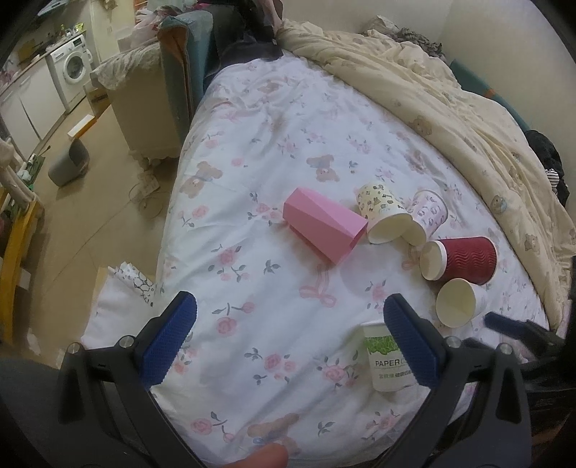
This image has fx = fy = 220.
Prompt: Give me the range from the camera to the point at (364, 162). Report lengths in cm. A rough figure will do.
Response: About 39 centimetres.

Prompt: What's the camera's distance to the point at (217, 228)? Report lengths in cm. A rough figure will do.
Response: About 26 centimetres.

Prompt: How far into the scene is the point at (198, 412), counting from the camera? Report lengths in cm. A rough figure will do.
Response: About 14 centimetres.

